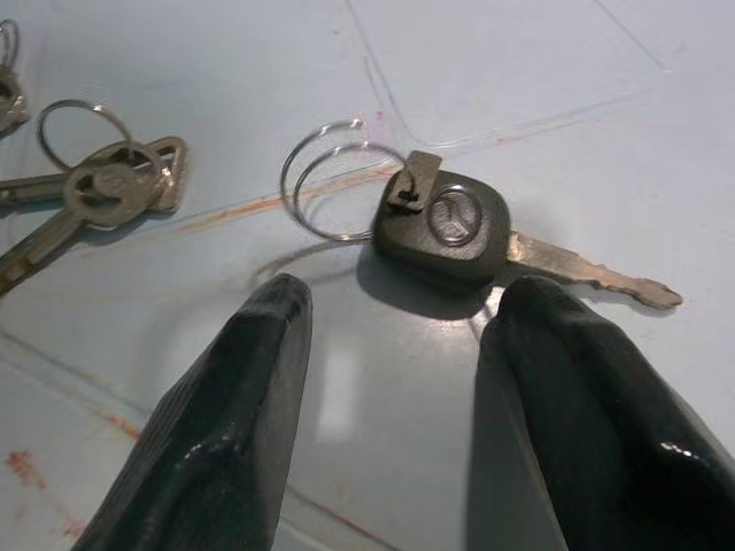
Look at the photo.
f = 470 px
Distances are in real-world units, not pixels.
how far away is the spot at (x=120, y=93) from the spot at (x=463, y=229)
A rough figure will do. Around 110 millimeters, point to point.
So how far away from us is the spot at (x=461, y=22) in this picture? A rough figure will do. The camera is 163 millimeters from the spot at (x=461, y=22).
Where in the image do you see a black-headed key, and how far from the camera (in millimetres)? (x=447, y=234), 102 millimeters
